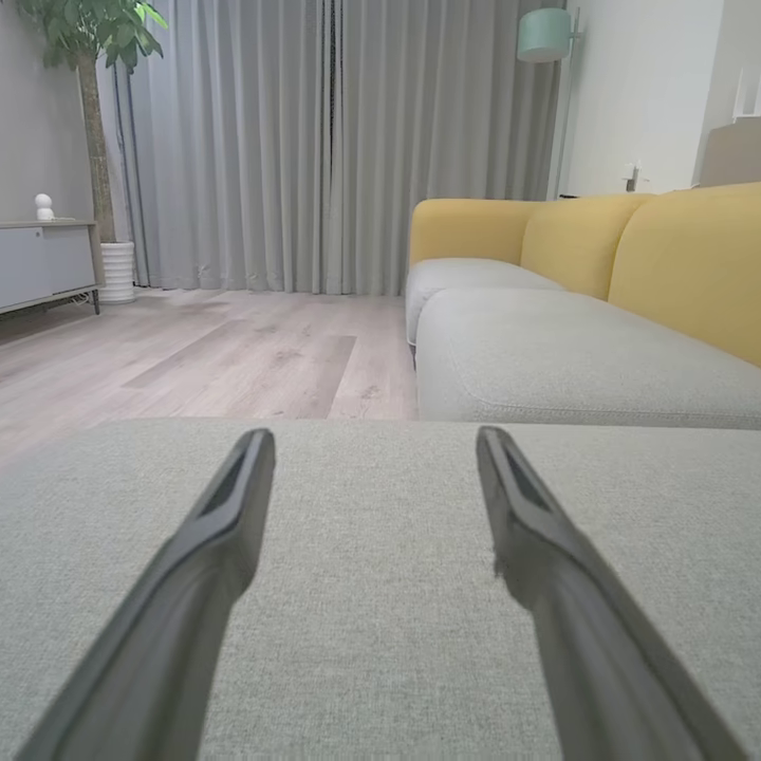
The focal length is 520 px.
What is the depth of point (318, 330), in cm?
263.9
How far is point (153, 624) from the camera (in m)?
0.062
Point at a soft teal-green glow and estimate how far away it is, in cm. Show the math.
Pixel: (543, 28)
Opposite edges: (518, 35), (570, 35)
Size in the image = 570 − 518 = 52 px
True size ≈ 27.8 cm
Distance from the camera = focal length × true size ÷ size in the image = 520 × 27.8 ÷ 52 = 278.0 cm
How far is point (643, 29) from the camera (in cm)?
214.3
